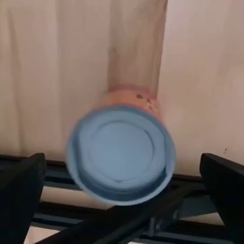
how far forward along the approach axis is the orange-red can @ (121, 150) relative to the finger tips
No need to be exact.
15 millimetres
